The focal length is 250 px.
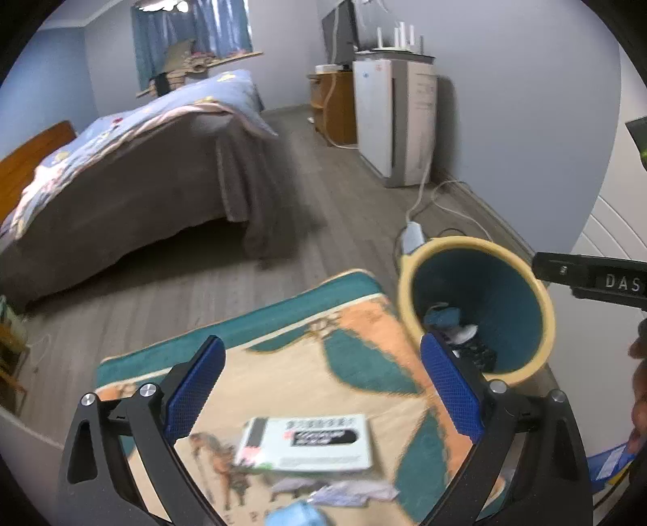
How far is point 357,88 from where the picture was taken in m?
0.942

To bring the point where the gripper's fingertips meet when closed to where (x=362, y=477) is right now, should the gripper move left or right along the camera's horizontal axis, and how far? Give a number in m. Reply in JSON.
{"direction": "right", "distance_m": 0.036}

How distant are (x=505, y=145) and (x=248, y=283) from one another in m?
0.929

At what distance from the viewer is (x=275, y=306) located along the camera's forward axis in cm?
34.0

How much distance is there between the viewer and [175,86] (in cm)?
193.5

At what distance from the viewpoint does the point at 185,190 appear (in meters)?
0.616

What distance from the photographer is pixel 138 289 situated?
728 millimetres

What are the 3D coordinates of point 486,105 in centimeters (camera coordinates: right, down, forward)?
(55.2, -54.9, 57.7)

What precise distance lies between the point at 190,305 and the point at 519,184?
108.6 cm

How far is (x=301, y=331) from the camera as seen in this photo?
31.3 centimetres

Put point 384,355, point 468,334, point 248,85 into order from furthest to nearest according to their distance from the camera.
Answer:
1. point 248,85
2. point 468,334
3. point 384,355

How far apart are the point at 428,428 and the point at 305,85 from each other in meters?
3.270

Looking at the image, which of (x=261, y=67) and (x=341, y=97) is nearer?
(x=341, y=97)

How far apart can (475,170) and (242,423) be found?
39.98 inches

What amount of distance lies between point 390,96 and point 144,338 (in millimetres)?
1161

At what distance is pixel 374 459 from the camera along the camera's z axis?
7.75 inches

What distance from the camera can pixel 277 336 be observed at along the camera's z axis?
310 mm

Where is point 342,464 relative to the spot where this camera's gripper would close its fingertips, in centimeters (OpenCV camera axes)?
(1.6, 13.9, 3.8)

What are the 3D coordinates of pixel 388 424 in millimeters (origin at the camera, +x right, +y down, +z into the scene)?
(69, 167, 222)

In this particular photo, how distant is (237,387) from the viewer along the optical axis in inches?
10.67

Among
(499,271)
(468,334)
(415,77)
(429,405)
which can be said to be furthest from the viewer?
(415,77)

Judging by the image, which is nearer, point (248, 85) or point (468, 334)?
point (468, 334)

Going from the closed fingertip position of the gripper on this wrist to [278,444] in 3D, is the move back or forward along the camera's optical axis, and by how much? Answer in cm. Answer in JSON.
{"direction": "forward", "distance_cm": 6.2}

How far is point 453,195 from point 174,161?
104.3cm

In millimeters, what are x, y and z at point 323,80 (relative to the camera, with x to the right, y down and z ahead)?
(-1, -1089, 1154)

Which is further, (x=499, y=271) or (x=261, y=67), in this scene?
(x=261, y=67)

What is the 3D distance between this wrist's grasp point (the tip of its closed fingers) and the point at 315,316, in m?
0.196
